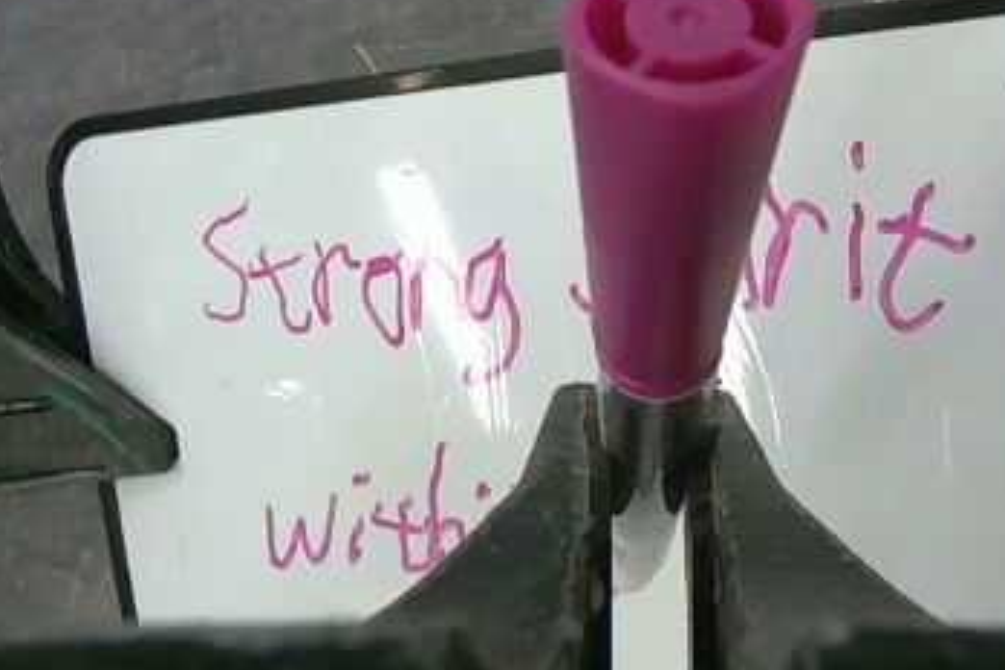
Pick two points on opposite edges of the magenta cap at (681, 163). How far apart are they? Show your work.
Actual size ≈ 1.1 cm
Opposite edges: (577, 134), (763, 187)
Size in pixels = √((763 − 577)² + (187 − 134)²) = 193 px
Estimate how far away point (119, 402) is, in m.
0.319
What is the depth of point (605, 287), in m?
0.080
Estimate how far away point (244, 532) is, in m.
0.318
